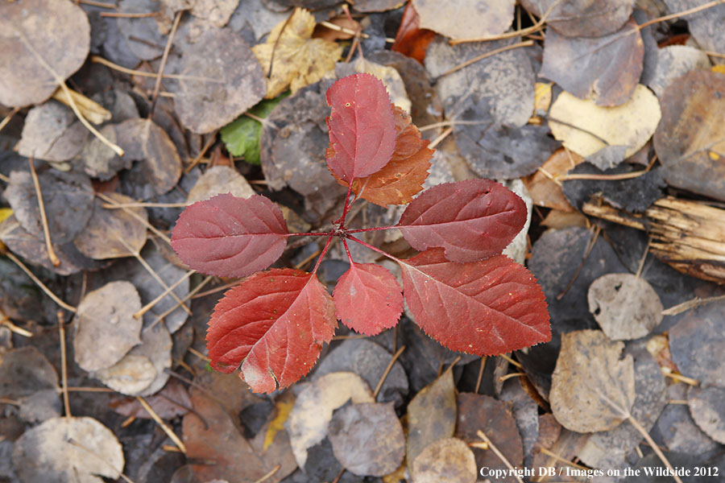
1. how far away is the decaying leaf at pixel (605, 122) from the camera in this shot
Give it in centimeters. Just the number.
28.2
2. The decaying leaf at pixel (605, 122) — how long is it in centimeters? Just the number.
5.3
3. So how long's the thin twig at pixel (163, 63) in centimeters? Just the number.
5.8
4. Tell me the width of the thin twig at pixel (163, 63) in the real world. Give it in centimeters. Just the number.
0.2
